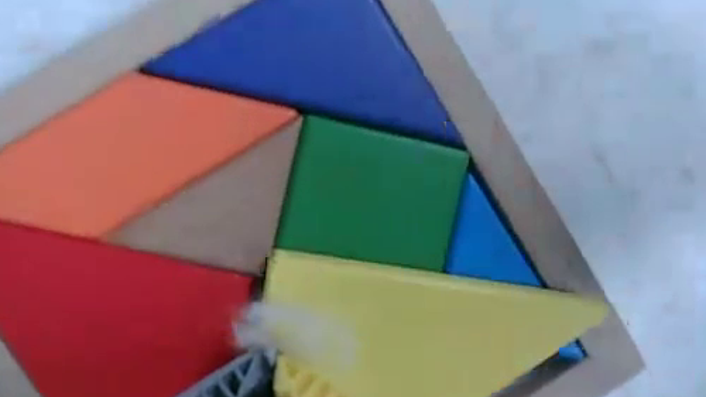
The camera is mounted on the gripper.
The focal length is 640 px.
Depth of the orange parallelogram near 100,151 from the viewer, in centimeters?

12.7 cm

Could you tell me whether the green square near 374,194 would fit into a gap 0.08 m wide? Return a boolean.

true

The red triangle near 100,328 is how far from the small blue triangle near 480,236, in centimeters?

8.0 cm

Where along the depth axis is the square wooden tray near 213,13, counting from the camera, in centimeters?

12.6 cm

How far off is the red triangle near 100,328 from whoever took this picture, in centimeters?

13.0 cm

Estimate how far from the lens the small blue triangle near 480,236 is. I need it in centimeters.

13.3 cm

